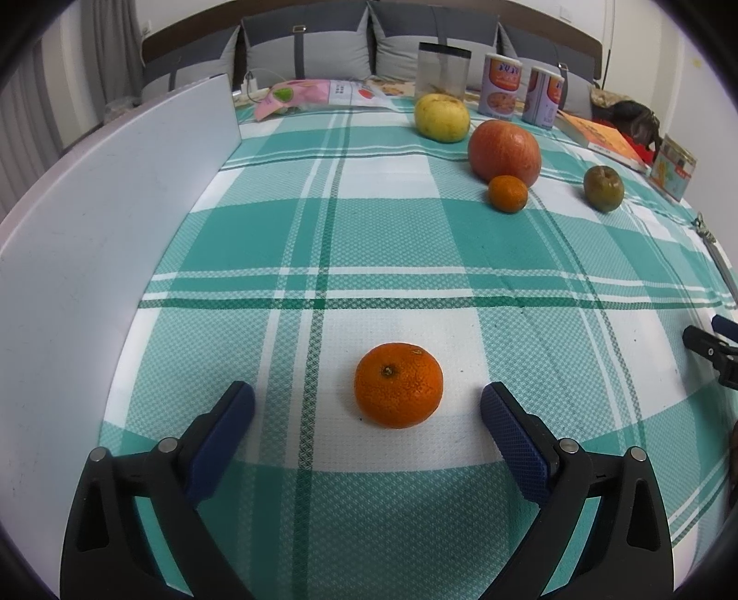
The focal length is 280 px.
what depth is the yellow apple located at (442,117) at
Answer: 248mm
what depth is the red apple located at (504,150) at
Answer: 182mm
what depth is the small mandarin located at (508,193) at
Answer: 177mm
what depth is pixel (347,141) at
Answer: 272mm
what depth is the green-and-white plaid cloth located at (369,240) at
Answer: 170mm
what depth is pixel (294,329) at
Answer: 133mm
Give me the range from the camera to the big mandarin located at (398,386).
Answer: 93mm
Please report the distance between the lens and pixel (444,341).
Answer: 128mm
